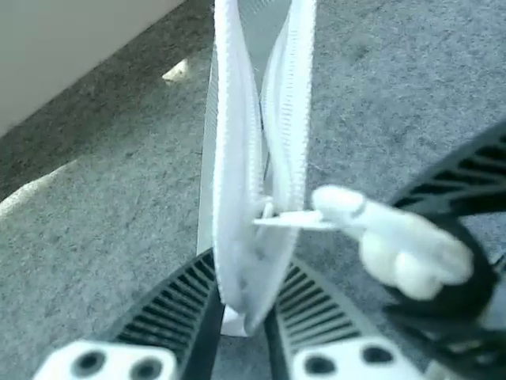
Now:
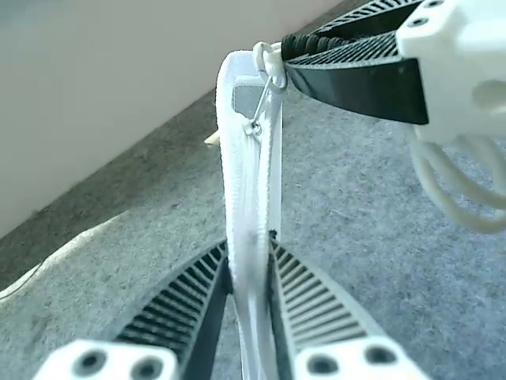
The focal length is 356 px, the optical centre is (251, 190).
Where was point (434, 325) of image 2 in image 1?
hidden
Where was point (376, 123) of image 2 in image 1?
[359, 59]
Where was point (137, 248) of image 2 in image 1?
[88, 205]
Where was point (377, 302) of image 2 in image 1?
[353, 265]
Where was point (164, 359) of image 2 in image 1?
on the gripper
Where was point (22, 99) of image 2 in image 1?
out of view
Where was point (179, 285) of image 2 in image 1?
on the gripper
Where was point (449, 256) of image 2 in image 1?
hidden
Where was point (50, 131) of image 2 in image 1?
out of view
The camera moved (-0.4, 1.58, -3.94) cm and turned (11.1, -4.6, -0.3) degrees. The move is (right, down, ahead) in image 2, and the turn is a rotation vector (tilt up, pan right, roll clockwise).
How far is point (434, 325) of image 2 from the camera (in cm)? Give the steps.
Same point in image 1: hidden, so can't triangulate
Estimated depth ≈ 24.7 cm
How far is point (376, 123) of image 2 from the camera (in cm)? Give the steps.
Same point in image 1: (359, 59)
Lens distortion: small
Without the rotation = (359, 59) rotated by (-11.1, 4.6, 0.3) degrees = (385, 131)
Parallax in x = 385 - 376 = 9 px, too small to triangulate
Estimated depth ≈ 37.7 cm
